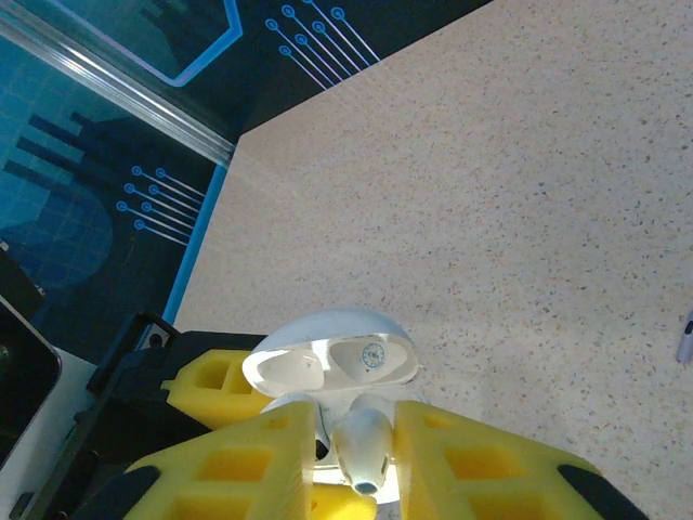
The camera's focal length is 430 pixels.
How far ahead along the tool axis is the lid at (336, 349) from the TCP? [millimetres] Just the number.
18
